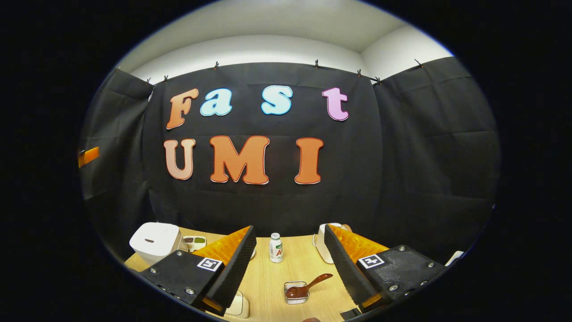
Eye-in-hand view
Distance of the surface at (398,148) from the lens? Answer: About 718 mm.
What's the z-distance of the surface at (166,163) from the camera? Answer: About 706 mm.
Between the surface at (398,148) and the surface at (311,217), what's the distance? Answer: About 761 mm.
Let me know the depth of the surface at (193,97). Answer: About 707 mm.
